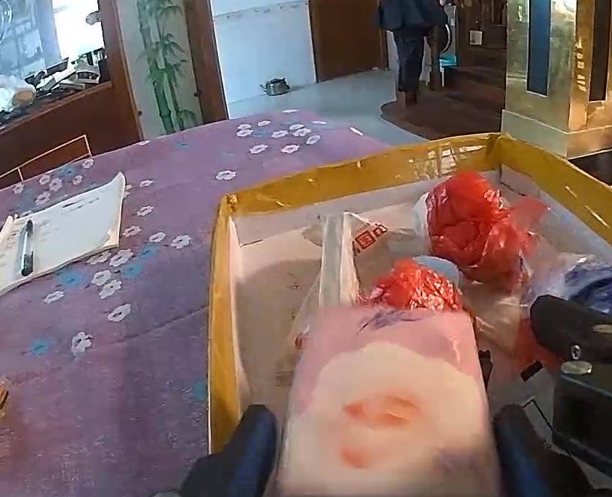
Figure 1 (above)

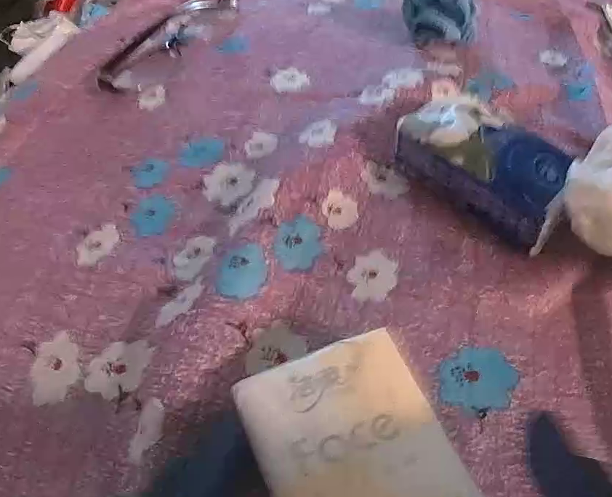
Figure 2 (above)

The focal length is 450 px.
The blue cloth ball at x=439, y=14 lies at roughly 25.5 cm from the camera.
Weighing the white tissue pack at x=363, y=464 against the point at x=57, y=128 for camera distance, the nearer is the white tissue pack at x=363, y=464.
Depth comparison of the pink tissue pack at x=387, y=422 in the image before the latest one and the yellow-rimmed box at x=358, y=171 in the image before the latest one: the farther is the yellow-rimmed box.
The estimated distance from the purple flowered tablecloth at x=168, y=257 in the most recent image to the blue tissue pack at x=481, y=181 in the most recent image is 12.1 cm.
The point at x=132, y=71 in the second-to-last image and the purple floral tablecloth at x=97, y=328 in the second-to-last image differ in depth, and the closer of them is the purple floral tablecloth at x=97, y=328 in the second-to-last image.
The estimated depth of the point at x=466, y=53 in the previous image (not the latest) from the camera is 313.3 cm.
